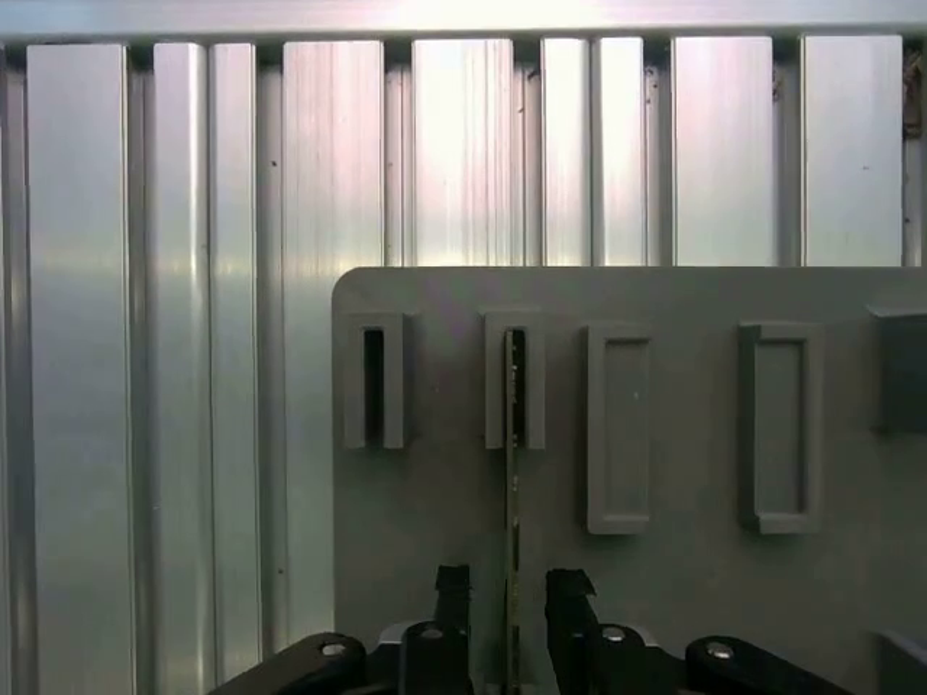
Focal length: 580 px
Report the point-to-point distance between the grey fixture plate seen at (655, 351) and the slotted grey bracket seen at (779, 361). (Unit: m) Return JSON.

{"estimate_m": 0.03}

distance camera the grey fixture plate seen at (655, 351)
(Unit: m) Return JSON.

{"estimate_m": 0.17}

